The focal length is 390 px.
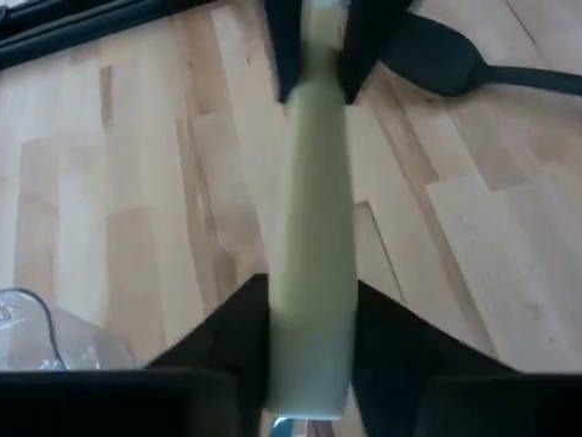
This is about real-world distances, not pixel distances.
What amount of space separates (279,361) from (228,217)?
0.245m

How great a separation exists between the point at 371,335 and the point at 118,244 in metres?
0.292

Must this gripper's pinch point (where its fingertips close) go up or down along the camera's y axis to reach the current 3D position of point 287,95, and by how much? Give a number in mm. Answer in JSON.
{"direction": "up", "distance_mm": 53}

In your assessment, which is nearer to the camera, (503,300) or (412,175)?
(503,300)

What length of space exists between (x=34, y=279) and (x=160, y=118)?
18.2 cm

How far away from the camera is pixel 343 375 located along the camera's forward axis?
83 millimetres

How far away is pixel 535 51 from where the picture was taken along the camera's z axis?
13.58 inches

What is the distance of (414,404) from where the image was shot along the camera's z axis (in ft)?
0.205

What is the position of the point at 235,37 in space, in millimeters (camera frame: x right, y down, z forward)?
(-57, -185, 398)

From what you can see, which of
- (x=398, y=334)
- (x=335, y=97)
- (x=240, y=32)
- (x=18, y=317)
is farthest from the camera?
(x=240, y=32)

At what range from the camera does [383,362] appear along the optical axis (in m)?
0.074

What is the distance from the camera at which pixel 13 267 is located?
1.066 ft

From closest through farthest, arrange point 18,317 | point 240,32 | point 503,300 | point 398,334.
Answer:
point 398,334
point 503,300
point 18,317
point 240,32

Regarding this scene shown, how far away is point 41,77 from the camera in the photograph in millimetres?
414

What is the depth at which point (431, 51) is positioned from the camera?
0.331 m

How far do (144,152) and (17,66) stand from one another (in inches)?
8.68

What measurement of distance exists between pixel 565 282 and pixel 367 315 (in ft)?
0.828

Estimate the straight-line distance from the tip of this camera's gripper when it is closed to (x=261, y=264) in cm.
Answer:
19.3

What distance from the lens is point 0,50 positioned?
1.366ft

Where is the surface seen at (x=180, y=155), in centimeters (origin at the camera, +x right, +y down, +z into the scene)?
(-10.1, -5.6, 35.0)

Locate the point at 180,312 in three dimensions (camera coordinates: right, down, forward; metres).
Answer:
(-0.084, 0.071, 0.292)

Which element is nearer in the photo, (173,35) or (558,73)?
(558,73)

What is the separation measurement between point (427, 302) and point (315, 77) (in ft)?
0.708

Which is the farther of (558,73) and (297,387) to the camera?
(558,73)

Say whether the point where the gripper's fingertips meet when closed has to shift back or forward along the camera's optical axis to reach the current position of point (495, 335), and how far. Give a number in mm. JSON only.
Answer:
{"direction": "forward", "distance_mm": 152}

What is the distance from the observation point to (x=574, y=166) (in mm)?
301

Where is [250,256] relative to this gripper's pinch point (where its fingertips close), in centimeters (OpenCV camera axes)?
(-3.5, 1.0, 19.4)
